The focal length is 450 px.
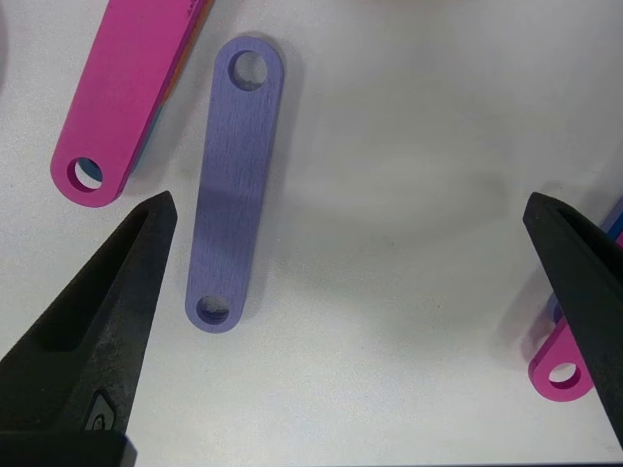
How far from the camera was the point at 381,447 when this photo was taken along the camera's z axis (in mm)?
160

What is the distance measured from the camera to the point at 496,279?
138mm

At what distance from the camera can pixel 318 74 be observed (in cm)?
12.2

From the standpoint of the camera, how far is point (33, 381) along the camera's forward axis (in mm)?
69

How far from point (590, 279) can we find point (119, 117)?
0.391 feet

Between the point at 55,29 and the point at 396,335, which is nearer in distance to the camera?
the point at 55,29

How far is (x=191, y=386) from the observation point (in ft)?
0.513

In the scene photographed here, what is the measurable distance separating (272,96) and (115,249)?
56 mm

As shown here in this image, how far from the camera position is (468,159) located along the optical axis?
127 millimetres

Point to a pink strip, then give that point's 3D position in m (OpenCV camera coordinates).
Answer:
(126, 92), at (-0.049, -0.037, 0.118)

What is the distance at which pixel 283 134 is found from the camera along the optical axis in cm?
12.7

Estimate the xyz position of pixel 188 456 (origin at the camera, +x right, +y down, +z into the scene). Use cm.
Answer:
(-4.5, 8.2, 16.6)

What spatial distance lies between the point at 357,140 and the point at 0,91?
0.103 metres

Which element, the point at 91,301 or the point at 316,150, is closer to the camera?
the point at 91,301

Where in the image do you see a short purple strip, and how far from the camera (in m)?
(234, 189), 0.129 m

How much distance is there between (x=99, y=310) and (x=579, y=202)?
128mm

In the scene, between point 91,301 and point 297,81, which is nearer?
point 91,301

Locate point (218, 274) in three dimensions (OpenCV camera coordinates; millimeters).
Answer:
(-28, 13, 138)

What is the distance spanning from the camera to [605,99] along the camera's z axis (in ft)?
0.393
